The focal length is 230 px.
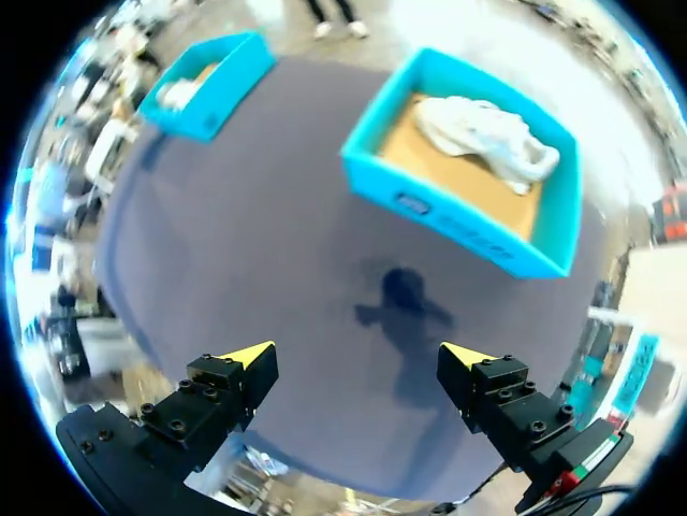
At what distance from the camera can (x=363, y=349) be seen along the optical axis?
1.255 feet

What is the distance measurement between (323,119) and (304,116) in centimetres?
4.8

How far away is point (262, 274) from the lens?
0.398 meters

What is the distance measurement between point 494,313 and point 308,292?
0.353 m

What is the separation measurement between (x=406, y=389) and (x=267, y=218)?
41.9cm

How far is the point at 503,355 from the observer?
1.199 feet

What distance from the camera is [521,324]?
36.5cm

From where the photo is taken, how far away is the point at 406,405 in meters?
0.373

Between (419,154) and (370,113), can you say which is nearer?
(370,113)

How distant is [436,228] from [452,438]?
45.6 centimetres

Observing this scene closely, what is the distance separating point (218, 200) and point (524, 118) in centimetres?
66.5

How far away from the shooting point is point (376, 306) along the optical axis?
385mm

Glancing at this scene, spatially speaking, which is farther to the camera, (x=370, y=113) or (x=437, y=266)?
(x=437, y=266)

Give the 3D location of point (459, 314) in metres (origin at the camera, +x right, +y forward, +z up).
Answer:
(0.185, 0.375, -0.091)

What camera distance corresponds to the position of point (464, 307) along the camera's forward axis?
37.5 centimetres

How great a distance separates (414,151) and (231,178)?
38.7 centimetres

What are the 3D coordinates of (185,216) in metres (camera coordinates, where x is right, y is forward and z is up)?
(-0.416, 0.416, 0.114)

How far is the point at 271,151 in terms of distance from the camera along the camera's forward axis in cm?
40.8

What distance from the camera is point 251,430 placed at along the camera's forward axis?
0.386 m

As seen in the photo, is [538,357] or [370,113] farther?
[538,357]

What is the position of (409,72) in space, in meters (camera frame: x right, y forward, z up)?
(0.089, 0.282, 0.335)
